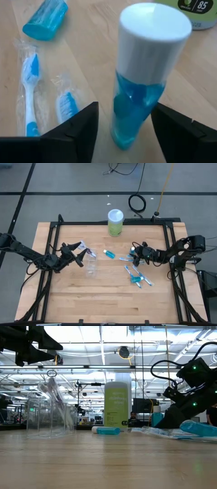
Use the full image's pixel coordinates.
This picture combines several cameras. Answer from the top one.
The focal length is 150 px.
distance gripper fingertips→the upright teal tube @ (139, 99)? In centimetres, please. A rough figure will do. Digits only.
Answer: 5
